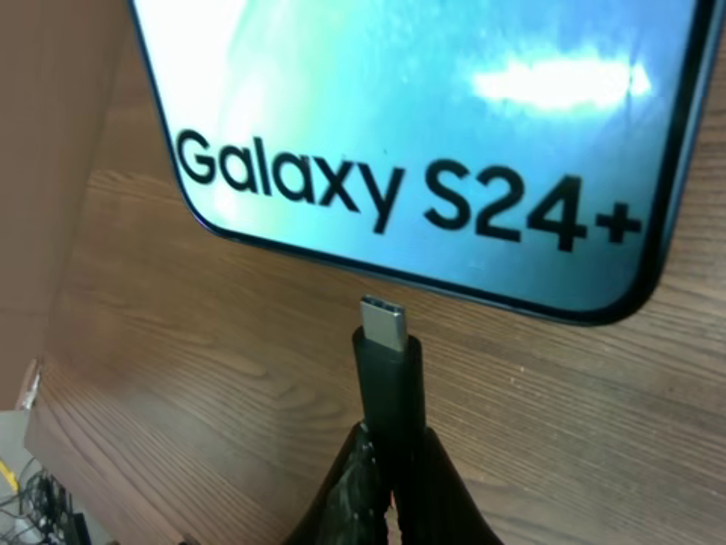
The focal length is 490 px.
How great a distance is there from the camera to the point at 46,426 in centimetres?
74.0

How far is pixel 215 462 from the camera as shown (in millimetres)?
515

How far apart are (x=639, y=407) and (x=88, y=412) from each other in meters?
0.66

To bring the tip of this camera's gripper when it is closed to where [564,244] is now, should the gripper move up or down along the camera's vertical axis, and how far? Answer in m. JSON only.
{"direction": "up", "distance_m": 0.038}

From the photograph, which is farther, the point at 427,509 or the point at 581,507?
the point at 581,507

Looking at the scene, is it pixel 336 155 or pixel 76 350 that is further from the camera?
pixel 76 350

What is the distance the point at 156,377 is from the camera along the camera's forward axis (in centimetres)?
59.5

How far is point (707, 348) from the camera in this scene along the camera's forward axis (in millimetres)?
272

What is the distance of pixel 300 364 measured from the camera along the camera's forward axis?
463mm

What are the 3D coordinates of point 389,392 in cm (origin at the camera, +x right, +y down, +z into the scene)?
(0.5, 2.1, 8.4)

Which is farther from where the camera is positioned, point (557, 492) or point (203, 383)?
point (203, 383)

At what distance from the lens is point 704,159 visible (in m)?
0.28

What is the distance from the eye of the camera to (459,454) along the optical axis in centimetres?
35.8

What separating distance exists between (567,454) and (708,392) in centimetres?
9.4

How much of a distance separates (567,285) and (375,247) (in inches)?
1.05

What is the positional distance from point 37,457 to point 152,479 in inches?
11.22

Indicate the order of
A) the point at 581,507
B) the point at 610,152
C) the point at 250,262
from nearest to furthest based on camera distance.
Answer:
1. the point at 610,152
2. the point at 581,507
3. the point at 250,262

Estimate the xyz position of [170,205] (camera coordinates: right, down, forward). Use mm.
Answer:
(-235, -83, 625)

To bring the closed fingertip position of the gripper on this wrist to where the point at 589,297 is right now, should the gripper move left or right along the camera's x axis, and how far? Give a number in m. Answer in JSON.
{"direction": "right", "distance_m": 0.019}

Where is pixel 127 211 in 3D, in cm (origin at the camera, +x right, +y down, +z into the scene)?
(-31.1, -8.2, 68.1)

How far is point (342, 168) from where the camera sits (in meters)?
0.07

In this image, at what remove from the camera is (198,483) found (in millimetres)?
526

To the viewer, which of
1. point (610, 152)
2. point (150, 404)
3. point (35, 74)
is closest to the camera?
point (610, 152)

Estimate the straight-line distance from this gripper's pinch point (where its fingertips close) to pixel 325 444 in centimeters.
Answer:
36.0

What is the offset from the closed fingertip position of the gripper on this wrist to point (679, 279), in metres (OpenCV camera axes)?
(0.187, -0.030, 0.190)

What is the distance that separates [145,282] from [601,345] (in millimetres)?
535

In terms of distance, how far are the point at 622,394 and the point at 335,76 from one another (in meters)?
0.31
